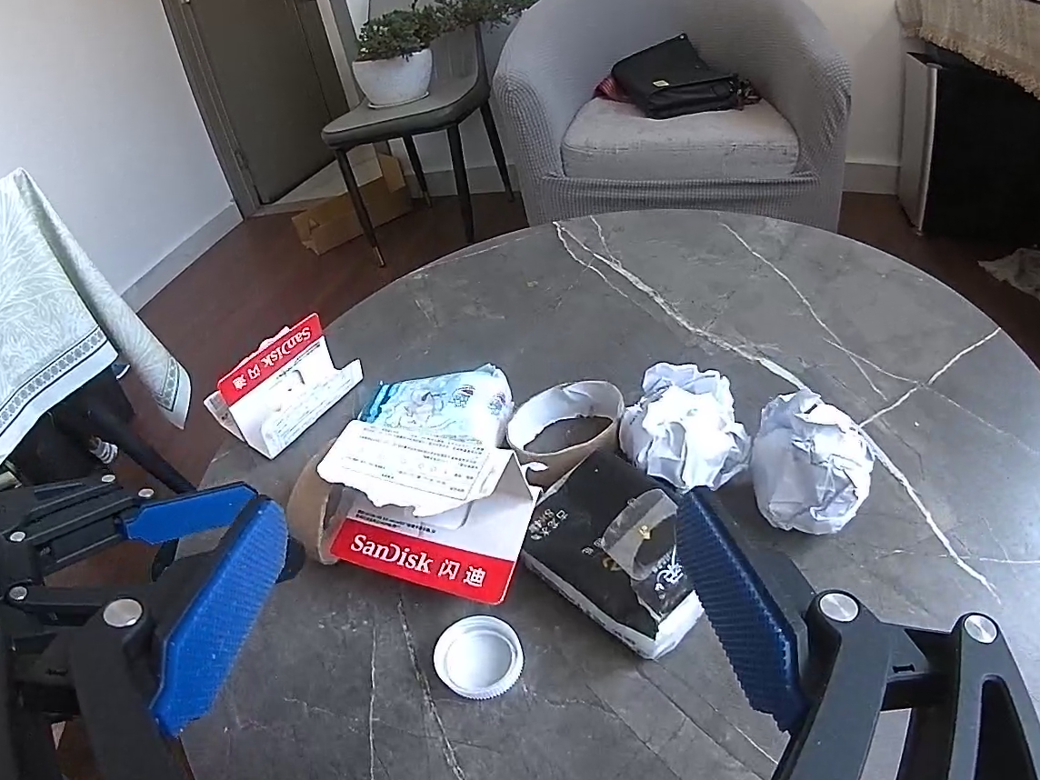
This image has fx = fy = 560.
### Not the length, the width: how wide is the torn SanDisk package at column 426, row 530? Roughly is fine.
Approx. 8 cm

### So how far away from us is the white lid at column 477, row 653 in this picture? Roughly is fine.
Approx. 18 cm

### Which is farther from the spot the photo was taken from, the torn SanDisk package at column 426, row 530 or the grey armchair at column 588, row 153?
The grey armchair

